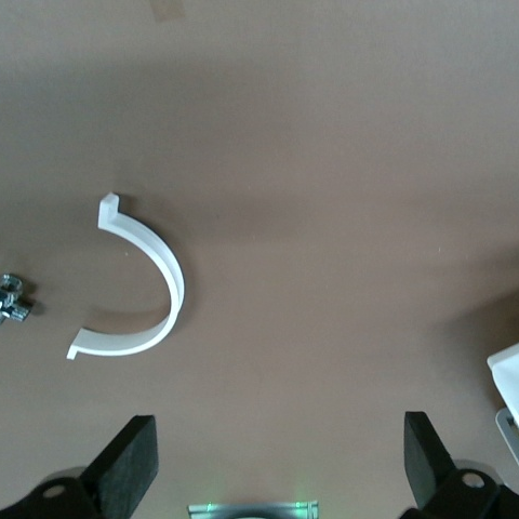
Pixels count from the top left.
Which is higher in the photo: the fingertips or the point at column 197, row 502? the fingertips
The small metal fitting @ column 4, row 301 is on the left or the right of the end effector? left
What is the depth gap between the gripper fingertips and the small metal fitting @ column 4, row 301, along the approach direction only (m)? 0.249 meters
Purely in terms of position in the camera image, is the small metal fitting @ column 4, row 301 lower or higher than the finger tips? higher
